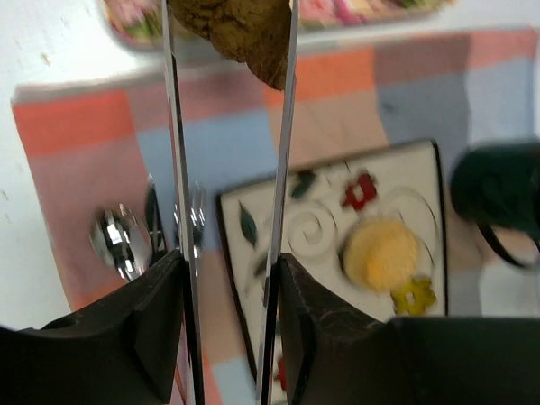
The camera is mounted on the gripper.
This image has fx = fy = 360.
- Which side edge of the image is the mug near 495,185 not nearer to than the spoon near 120,239, left or right?
= left
- If you faced the camera, which of your ears, right or left, would be nearer to the mug near 495,185?
= left
- Suppose a hand presses on the camera-view right side of the spoon near 120,239 and shoves it sideways; will the spoon near 120,239 go away from the gripper or toward the gripper?
= away from the gripper
